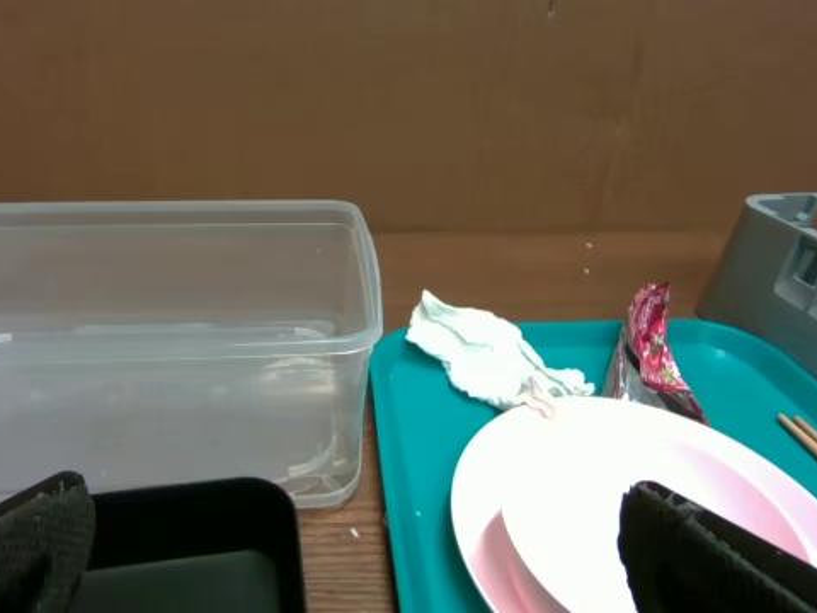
is the gripper right of the teal tray at (753, 385)
A) No
B) Yes
A) No

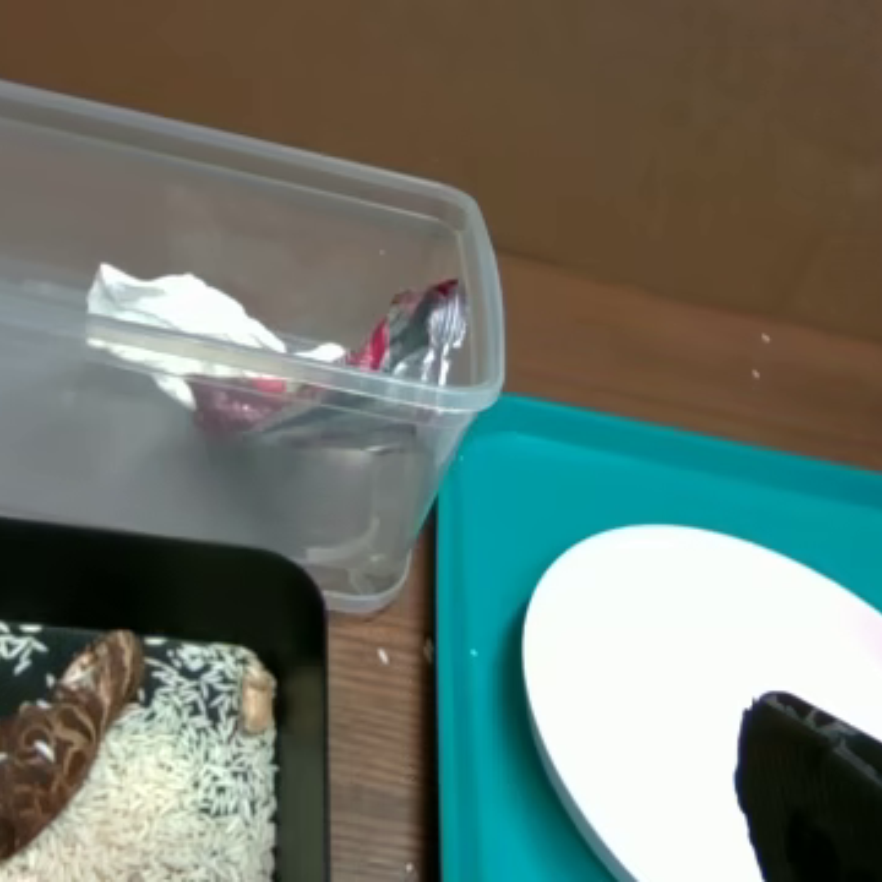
is the gripper right of the rice at (167, 819)
A) Yes
B) No
A) Yes

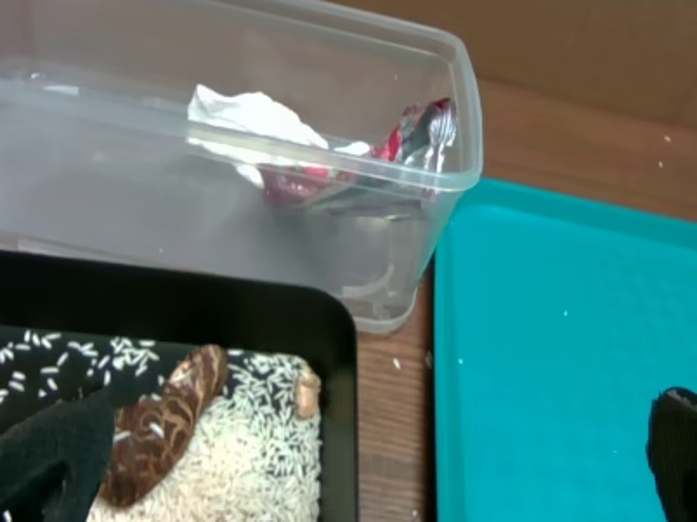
is the gripper right of the rice at (245, 476)
A) No
B) Yes
B) Yes

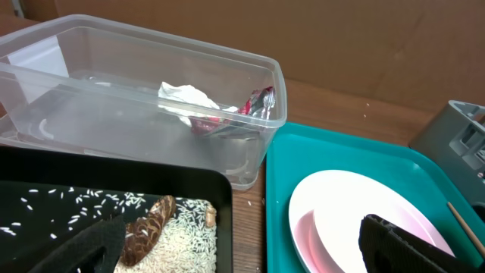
is the gripper right of the teal tray at (308, 150)
A) No
B) Yes
A) No

